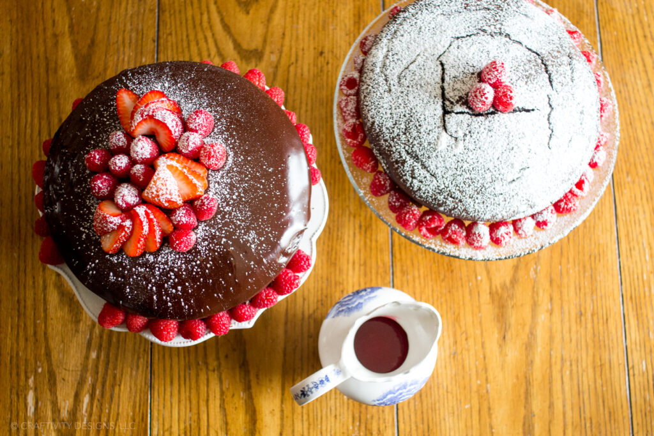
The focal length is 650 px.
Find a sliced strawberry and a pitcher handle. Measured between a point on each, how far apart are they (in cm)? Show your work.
Sliced strawberry: at (137, 232), depth ≈ 47.2 cm
Pitcher handle: at (319, 383), depth ≈ 50.6 cm
Gap across the image ≈ 17.8 cm
Depth gap = 50.6 - 47.2 = 3.4 cm
Straight-line distance = √(gap across the image² + depth gap²) = √(17.8² + 3.4²) = 18.1 cm
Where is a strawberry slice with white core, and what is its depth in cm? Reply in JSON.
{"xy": [126, 106], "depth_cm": 50.8}
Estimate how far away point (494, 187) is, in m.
0.551
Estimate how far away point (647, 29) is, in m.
0.695
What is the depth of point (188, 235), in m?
0.485
